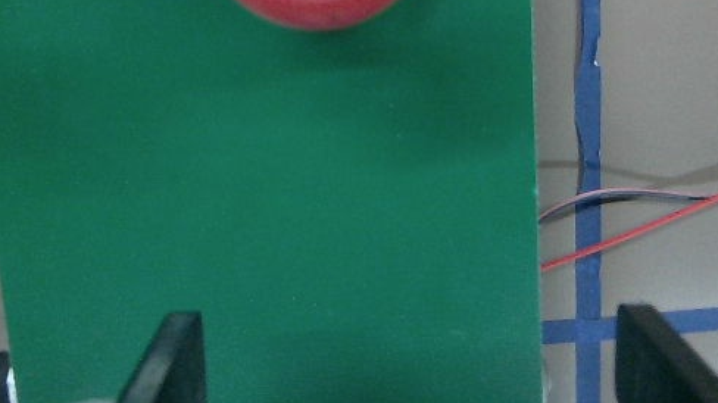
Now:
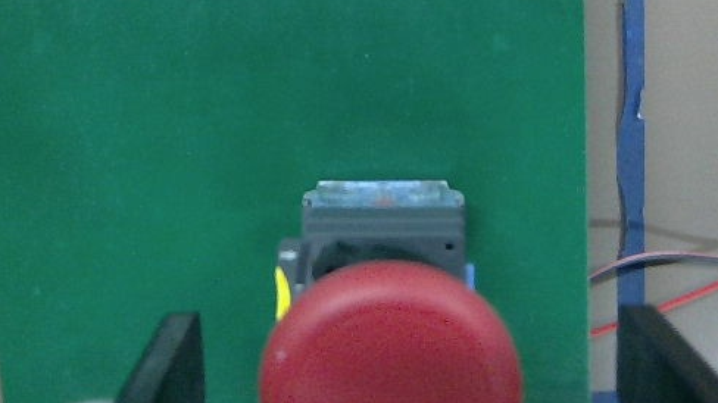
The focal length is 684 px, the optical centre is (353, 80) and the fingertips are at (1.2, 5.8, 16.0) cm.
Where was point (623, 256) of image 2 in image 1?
[580, 193]
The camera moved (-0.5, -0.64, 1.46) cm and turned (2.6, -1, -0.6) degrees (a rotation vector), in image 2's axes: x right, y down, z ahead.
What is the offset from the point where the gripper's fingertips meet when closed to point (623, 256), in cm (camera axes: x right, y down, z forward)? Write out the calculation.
Same point in image 1: (580, 193)
Lens distortion: small
With the camera's turn undone = (580, 193) rotated by (-2.6, 1, 0.6) degrees = (594, 228)
Parallax in x = 594 − 623 = -29 px
Pixels from centre = 594 − 353 = 241 px
Depth = (focal length × move right − pixels from centre × move ahead) / parallax = (684 × (-0.5) − 241 × 1.46) / (-29) = (-342 − 351.86) / (-29) = -693.86 / (-29) = 23.9 cm
Right of the camera = (x − centre x) × depth / focal length = (623 − 353) × 23.9 / 684 = 9.4 cm
Down from the camera = (y − centre y) × depth / focal length = (256 − 80) × 23.9 / 684 = 6.1 cm
Offset = (right, down, depth) − fingertips = (9.4, 6.1, 23.9) − (1.2, 5.8, 16.0) = (8.2, 0.3, 7.9) cm
Between the fingers? no
